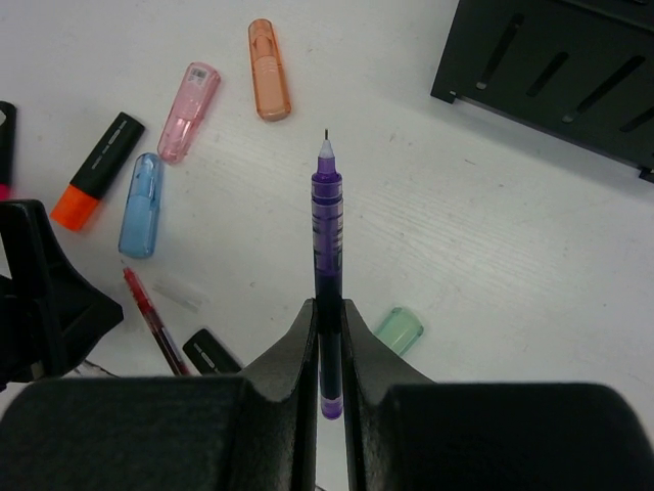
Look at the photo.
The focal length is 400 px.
Query: What's the distance to the surface at (620, 118) from the camera position in cm?
Result: 24.5 centimeters.
Query: What's the distance to the thin purple pen near (327, 225) from the camera position in cm?
Result: 12.3 centimeters.
Query: What's the distance to the surface at (264, 362) from the camera position in cm?
Result: 9.0 centimeters.
Query: What's the distance to the surface at (353, 152) from the camera position in cm?
Result: 32.1 centimeters.
Query: What's the distance to the surface at (367, 124) from the camera position in cm?
Result: 32.2 centimeters.
Query: What's the distance to the surface at (447, 153) from the camera position in cm?
Result: 31.4 centimeters.
Query: From this vantage point, how far off is the surface at (624, 195) in cm?
Result: 29.9 centimeters.
Query: Quick one: depth of the surface at (560, 34) in cm?
Result: 20.4 centimeters.
